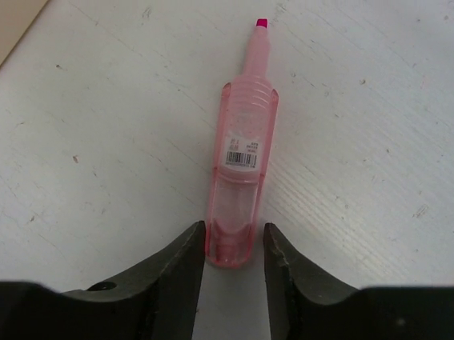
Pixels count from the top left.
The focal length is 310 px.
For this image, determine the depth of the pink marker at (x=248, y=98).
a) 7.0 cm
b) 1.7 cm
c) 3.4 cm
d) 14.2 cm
d

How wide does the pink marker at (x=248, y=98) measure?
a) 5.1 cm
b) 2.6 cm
b

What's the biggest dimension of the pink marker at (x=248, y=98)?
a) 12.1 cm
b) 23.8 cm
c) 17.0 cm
a

